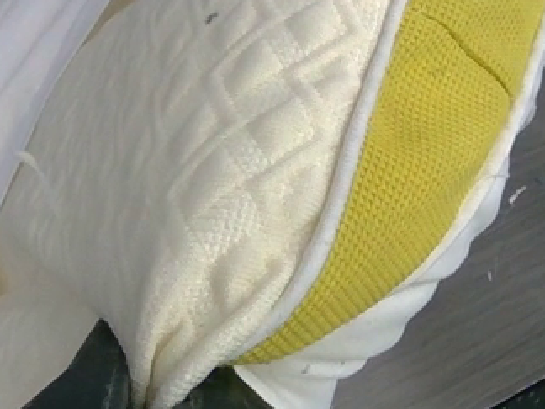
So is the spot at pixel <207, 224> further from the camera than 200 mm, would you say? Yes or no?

no

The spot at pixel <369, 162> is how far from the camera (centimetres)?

13 cm

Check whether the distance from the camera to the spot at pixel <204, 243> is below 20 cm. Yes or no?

yes

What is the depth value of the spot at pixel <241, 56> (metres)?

0.12 m

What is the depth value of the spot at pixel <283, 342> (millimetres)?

113 mm

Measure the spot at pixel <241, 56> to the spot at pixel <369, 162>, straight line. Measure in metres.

0.03 m

